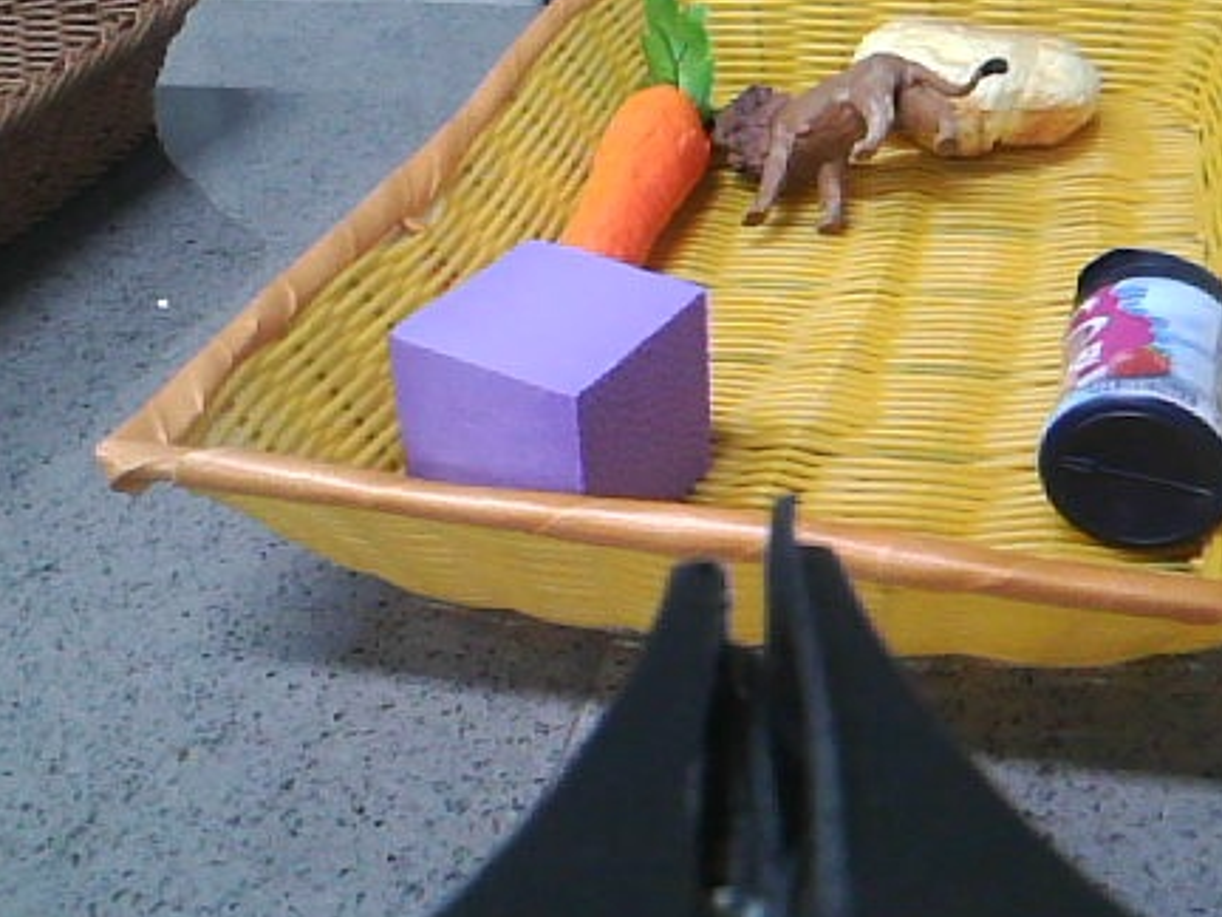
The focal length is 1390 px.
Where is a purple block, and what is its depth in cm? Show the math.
Position in the image: (555, 372)
Edge pixels: (390, 356), (709, 377)
Size in the image = √((709 - 390)² + (377 - 356)²) = 320 px
Physical size ≈ 8.4 cm
Depth = focal length × physical size / size in the image = 1390 × 8.4 / 320 = 36.5 cm
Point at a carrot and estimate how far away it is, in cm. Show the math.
Position in the image: (649, 159)
Edge pixels: (617, 110), (708, 140)
Size in the image = √((708 - 617)² + (140 - 110)²) = 96 px
Physical size ≈ 3.6 cm
Depth = focal length × physical size / size in the image = 1390 × 3.6 / 96 = 52.1 cm
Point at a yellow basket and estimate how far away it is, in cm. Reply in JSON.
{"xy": [883, 355], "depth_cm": 44.8}
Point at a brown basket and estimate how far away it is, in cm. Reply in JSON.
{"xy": [9, 103], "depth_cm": 52.0}
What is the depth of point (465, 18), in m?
0.784
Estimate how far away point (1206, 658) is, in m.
0.339
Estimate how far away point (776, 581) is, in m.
0.106
